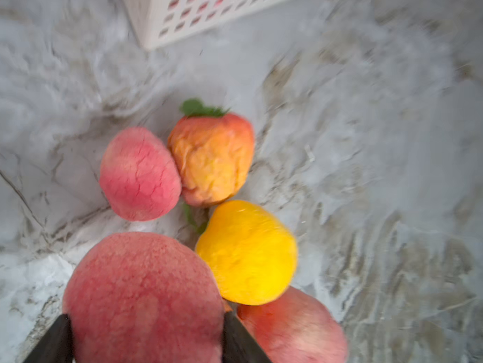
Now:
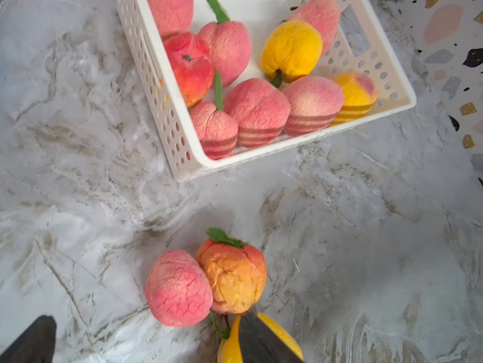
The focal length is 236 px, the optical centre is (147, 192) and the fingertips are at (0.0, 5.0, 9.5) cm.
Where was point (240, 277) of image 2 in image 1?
[214, 152]
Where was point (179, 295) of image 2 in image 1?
[127, 175]
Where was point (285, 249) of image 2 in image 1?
[295, 133]
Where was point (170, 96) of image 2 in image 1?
out of view
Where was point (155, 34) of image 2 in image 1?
out of view
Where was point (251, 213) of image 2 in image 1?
[250, 88]
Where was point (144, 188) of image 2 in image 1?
[100, 62]
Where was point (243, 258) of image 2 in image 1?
[218, 125]
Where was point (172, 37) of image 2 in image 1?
out of view
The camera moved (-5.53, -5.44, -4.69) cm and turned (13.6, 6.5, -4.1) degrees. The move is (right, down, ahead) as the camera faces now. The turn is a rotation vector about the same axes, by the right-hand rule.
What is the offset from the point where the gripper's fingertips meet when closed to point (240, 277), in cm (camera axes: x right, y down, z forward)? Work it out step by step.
Same point in image 1: (214, 152)
Lens distortion: small, but non-square pixels can throw off triangulation
Depth by eye ~ 20.7 cm
Right of the camera ~ 8.2 cm
Down from the camera ~ 7.0 cm
Offset = (right, down, depth) - fingertips = (8.2, 7.0, 20.7) - (0.0, 5.0, 9.5) = (8.2, 2.0, 11.2) cm
Would closing now pinch that exact spot? no
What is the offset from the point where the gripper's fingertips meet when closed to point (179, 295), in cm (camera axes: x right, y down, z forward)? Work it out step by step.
Same point in image 1: (127, 175)
Lens distortion: small
Without the rotation = (127, 175) rotated by (-13.6, -6.5, 4.1) degrees = (98, 229)
Disparity in x = 98 - 179 = -81 px
Pixels from centre = 98 - 147 = -49 px
Depth = (focal length * move right - pixels from centre * move ahead) / disparity = (236 * (-5.53) - (-49) * (-4.69)) / (-81) = (-1305.08 - 229.81) / (-81) = -1534.89 / (-81) = 18.9 cm
Right of the camera ~ 2.6 cm
Down from the camera ~ 7.7 cm
Offset = (right, down, depth) - fingertips = (2.6, 7.7, 18.9) - (0.0, 5.0, 9.5) = (2.6, 2.7, 9.4) cm
Would closing now pinch that exact spot? no
